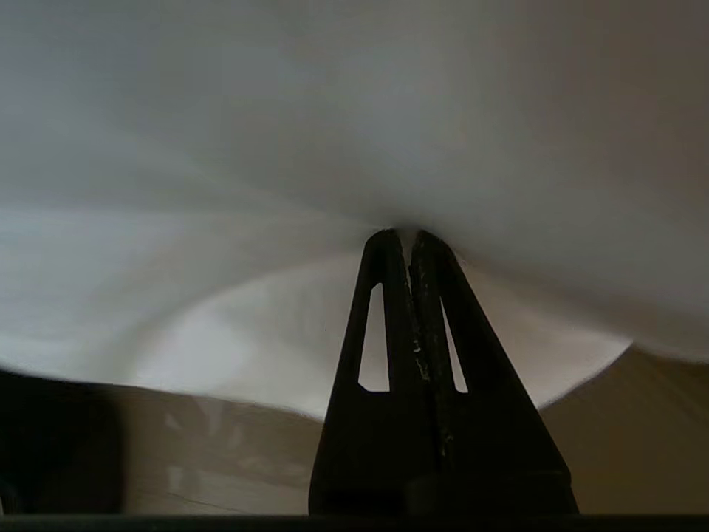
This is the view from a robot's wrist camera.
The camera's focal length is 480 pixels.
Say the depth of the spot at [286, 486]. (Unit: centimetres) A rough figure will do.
69 centimetres
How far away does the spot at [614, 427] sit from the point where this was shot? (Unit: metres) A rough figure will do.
0.37 metres
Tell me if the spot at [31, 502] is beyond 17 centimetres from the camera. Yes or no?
yes
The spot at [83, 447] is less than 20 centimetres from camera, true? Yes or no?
no
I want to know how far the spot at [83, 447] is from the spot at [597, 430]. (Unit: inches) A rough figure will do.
20 inches
